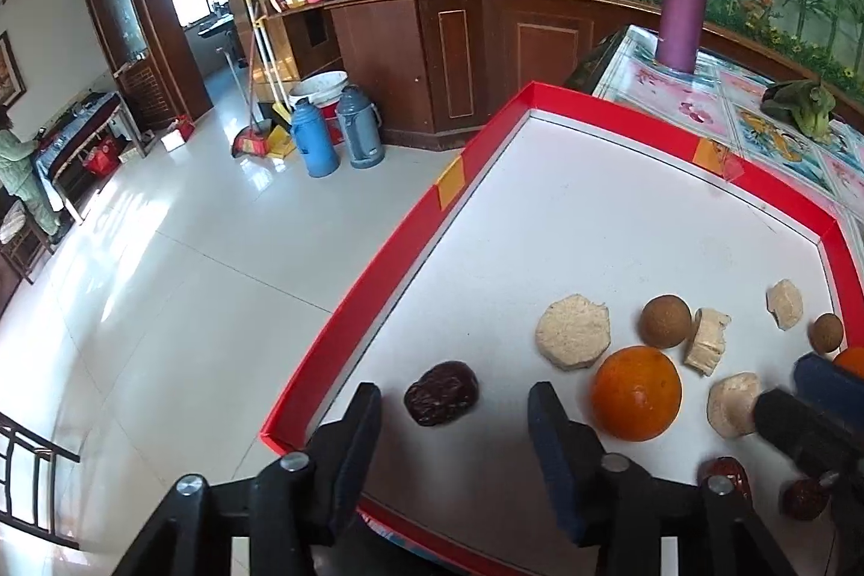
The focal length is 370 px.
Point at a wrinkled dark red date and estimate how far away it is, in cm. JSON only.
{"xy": [444, 392], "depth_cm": 12.0}
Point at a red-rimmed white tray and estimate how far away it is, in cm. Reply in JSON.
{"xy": [575, 194], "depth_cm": 19.1}
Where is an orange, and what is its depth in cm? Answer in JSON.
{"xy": [635, 390], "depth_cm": 10.1}
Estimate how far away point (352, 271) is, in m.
1.185
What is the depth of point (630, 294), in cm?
15.3
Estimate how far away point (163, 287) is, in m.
1.229
